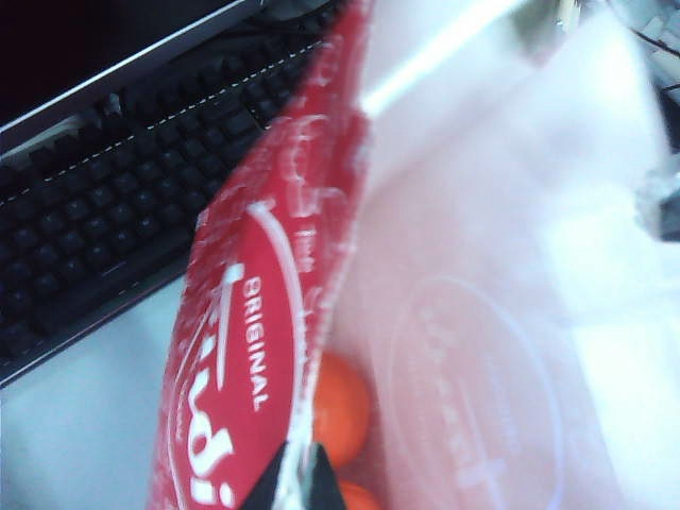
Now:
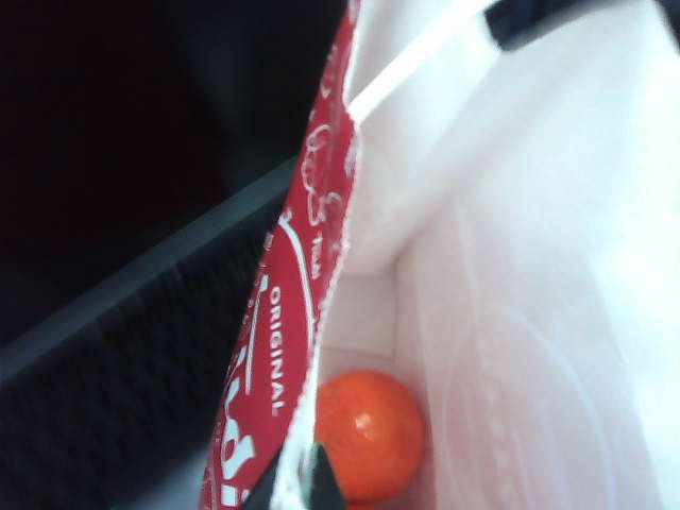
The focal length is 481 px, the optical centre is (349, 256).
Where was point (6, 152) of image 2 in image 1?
out of view
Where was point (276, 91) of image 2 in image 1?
out of view
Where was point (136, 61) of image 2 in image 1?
out of view
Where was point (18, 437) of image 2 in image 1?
out of view
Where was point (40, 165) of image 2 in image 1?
out of view
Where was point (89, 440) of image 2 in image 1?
[22, 271]
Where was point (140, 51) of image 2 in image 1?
out of view
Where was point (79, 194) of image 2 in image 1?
out of view
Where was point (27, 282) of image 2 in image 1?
out of view
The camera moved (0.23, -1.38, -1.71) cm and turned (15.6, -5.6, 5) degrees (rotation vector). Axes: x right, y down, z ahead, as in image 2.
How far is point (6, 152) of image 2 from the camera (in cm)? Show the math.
Same point in image 1: out of view, so can't triangulate
Depth by eye ≈ 21.0 cm
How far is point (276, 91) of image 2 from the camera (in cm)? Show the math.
Same point in image 1: out of view, so can't triangulate
Depth by eye ≈ 30.7 cm
